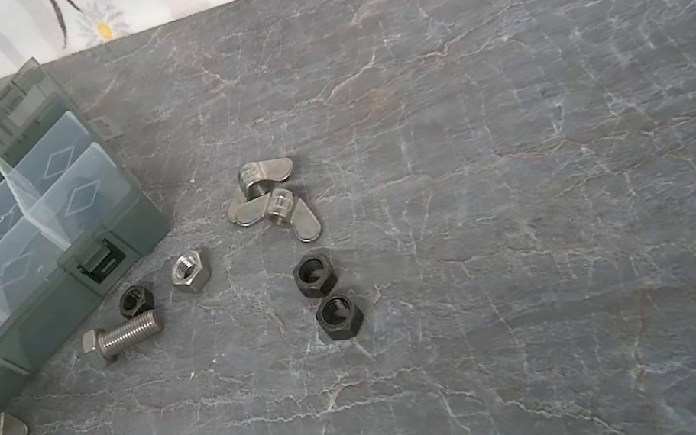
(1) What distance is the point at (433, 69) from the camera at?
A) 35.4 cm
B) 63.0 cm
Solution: A) 35.4 cm
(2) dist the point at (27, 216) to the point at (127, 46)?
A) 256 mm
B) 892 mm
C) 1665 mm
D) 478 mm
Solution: A) 256 mm
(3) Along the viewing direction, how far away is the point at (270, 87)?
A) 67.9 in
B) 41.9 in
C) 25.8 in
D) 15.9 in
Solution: D) 15.9 in
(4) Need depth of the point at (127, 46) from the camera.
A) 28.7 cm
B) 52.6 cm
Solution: B) 52.6 cm
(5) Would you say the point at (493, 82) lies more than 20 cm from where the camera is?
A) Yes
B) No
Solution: A) Yes
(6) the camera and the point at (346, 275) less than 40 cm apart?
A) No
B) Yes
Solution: B) Yes
